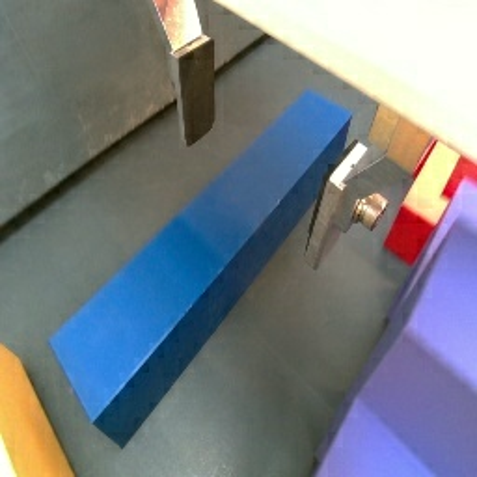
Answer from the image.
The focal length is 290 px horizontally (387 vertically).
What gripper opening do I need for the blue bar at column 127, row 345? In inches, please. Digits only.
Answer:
2.0
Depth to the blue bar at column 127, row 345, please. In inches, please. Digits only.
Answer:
4.8
